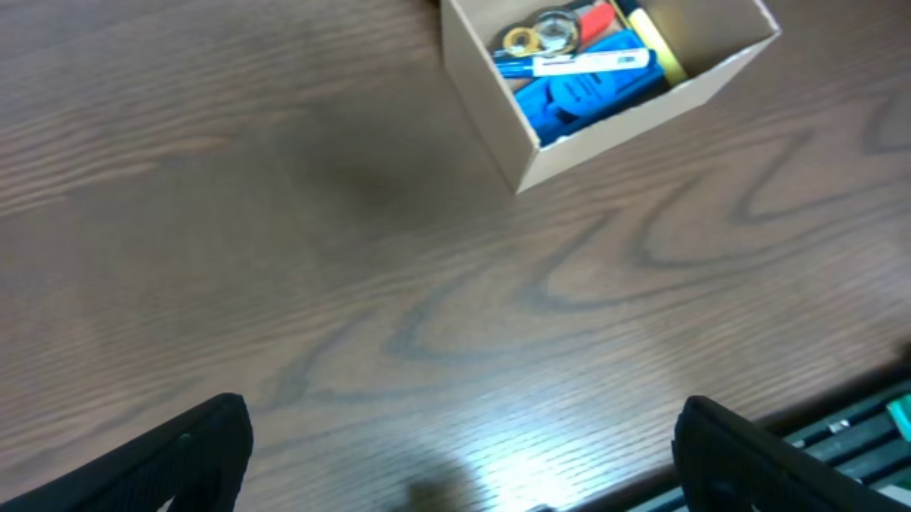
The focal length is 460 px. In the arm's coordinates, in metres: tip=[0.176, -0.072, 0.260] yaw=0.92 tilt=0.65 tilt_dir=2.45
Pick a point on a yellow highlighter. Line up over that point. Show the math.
Yellow highlighter: pixel (656, 43)
Spot straight below the gripper: (447, 367)
Error right in the image ≈ 0.173 m
Error up in the image ≈ 0.268 m
Image right, in the arm's axes = (cos(yaw), sin(yaw)) = (cos(0.92), sin(0.92)) = (0.606, 0.796)
Image up, in the arm's axes = (-sin(yaw), cos(yaw)) = (-0.796, 0.606)
Move = error right × image right + error up × image up = 0.173 × (0.606, 0.796) + 0.268 × (-0.796, 0.606) = (-0.108, 0.300) m
Goal = tip + move = (0.176, -0.072) + (-0.108, 0.300) = (0.068, 0.228) m
Distance to move = √((-0.108)² + 0.300²) = 0.319 m
Lined up already (within 0.02 m)? 0.319 ≥ 0.02, so no
